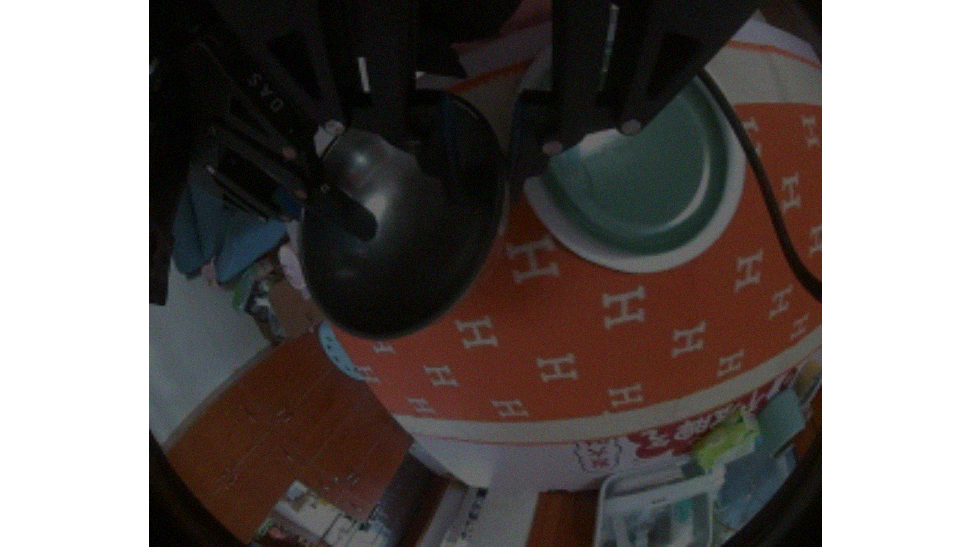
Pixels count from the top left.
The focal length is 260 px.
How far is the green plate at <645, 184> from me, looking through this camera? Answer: 7.4 inches
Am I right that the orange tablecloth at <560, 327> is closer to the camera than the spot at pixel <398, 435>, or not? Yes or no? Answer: Yes
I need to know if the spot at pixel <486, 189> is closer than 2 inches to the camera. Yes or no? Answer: No
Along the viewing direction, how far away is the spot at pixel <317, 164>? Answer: 3.7 inches
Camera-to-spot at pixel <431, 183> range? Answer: 5.3 inches
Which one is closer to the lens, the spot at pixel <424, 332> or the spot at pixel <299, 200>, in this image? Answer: The spot at pixel <299, 200>
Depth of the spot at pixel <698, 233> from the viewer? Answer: 7.1 inches
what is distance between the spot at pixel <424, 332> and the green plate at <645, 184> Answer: 12.2 inches
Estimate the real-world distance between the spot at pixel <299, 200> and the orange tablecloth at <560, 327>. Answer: 10.5 inches
